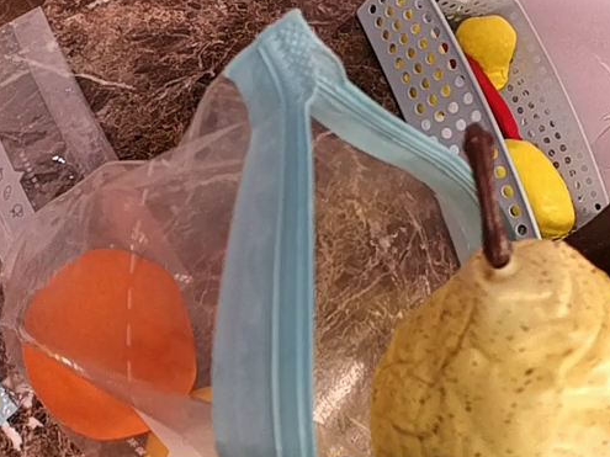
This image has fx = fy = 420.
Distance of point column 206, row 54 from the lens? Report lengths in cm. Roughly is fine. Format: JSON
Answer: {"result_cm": 27}
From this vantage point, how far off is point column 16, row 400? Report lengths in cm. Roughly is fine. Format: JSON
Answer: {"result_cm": 16}
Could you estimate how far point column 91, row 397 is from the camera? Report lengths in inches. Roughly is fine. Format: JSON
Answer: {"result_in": 5}
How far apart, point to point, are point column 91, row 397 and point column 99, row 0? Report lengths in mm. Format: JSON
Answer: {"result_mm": 245}
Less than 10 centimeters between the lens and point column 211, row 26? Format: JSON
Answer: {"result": false}
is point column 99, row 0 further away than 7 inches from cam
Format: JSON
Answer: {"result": true}
